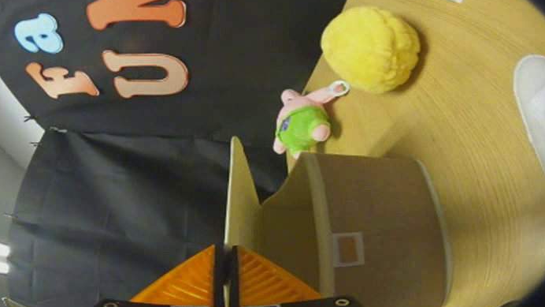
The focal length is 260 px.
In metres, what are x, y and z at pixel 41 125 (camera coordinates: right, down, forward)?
(-1.167, -0.175, 0.924)

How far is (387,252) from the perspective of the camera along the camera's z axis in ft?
0.63

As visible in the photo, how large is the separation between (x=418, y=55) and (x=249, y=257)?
354 millimetres

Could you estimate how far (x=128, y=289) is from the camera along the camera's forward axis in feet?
2.57

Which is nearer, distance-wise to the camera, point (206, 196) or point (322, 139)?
point (322, 139)

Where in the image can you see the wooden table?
(472, 124)

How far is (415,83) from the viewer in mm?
305

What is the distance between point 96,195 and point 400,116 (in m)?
1.16

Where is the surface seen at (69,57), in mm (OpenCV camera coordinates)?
(-705, -411, 652)

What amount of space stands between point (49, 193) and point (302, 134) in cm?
112.7

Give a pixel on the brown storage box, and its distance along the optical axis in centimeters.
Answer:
(376,233), 20.4 centimeters

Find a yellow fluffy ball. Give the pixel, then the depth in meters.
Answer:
(370, 48), 0.285 meters

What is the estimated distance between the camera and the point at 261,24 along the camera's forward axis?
67.9 centimetres

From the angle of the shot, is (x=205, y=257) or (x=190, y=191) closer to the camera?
(x=205, y=257)

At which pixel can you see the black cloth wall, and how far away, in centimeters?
[157, 196], 104.3 centimeters

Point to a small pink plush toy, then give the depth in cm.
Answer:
(302,121), 53.0 cm

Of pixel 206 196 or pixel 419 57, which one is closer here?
pixel 419 57

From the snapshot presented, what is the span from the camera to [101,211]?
90.7 cm

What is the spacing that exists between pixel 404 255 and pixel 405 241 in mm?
16

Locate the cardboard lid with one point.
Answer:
(239, 196)

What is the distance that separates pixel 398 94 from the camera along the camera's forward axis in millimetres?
344

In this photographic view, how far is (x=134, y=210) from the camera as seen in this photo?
97.1 cm

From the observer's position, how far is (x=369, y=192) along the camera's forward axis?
0.23 meters
